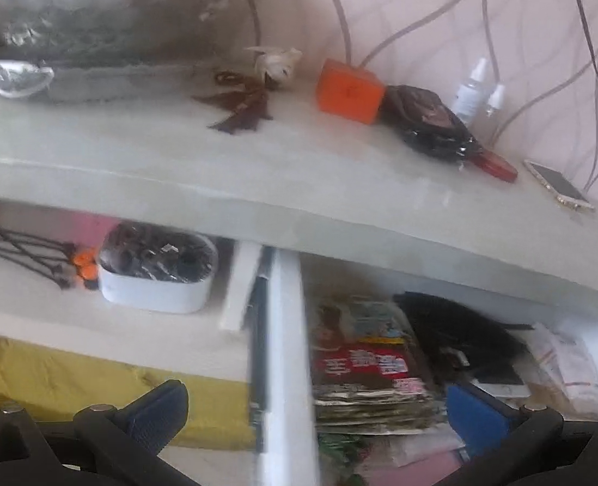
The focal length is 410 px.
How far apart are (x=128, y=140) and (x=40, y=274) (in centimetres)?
17.5

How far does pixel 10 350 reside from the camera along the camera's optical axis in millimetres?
371

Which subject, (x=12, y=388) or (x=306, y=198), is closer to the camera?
(x=306, y=198)

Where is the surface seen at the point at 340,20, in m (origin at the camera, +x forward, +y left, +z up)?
(0.523, -0.054, 0.321)

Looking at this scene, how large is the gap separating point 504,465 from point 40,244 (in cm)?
43.0

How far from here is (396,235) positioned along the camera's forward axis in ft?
0.88

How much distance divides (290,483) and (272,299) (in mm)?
138

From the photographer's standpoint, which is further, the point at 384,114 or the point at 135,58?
the point at 384,114

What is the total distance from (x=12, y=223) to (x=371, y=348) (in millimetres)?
398

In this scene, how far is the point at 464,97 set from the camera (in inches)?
21.10

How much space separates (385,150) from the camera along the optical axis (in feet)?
1.34

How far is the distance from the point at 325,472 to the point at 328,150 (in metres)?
0.26

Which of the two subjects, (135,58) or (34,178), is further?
(135,58)

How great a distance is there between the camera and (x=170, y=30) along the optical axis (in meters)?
0.33

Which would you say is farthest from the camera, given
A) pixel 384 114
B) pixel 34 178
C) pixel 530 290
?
pixel 384 114

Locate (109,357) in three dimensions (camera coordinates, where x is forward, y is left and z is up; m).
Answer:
(0.323, 0.169, -0.096)

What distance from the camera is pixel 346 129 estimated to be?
426mm

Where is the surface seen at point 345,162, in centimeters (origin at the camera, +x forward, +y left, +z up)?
(34.6, -3.9, 7.0)

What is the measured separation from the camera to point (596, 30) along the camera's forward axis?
0.50 m

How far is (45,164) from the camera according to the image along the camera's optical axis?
0.726 ft

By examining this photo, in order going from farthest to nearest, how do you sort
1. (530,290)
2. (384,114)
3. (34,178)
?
1. (384,114)
2. (530,290)
3. (34,178)

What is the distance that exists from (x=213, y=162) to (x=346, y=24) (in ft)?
1.25

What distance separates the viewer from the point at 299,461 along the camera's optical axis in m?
0.18
